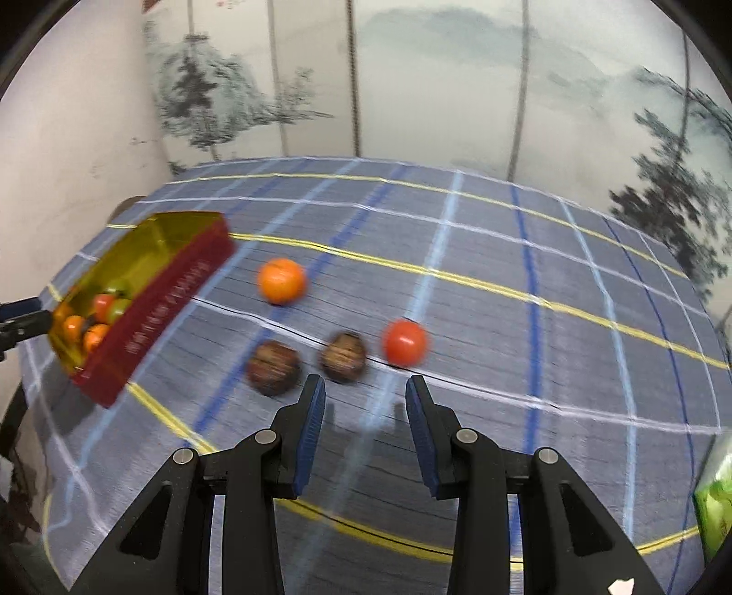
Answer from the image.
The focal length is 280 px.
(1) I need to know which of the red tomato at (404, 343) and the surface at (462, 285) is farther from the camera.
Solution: The surface at (462, 285)
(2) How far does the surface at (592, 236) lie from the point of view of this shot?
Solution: Approx. 32 cm
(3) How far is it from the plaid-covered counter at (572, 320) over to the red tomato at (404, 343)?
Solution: Approx. 17 cm
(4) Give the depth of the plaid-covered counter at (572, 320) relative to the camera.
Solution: Approx. 21 cm
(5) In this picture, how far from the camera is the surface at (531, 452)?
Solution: Approx. 14 cm
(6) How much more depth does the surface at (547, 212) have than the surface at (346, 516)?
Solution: Approx. 24 cm
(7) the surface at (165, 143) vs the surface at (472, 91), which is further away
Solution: The surface at (165, 143)
